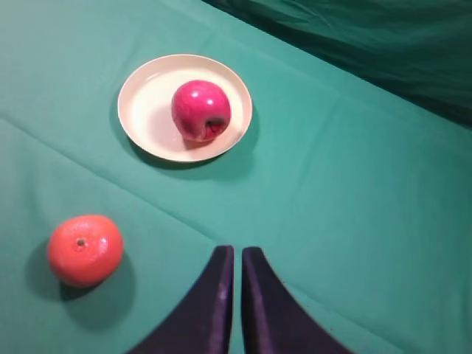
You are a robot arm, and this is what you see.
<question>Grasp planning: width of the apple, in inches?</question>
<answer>2.9 inches.</answer>
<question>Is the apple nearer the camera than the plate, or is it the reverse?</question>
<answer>The apple.</answer>
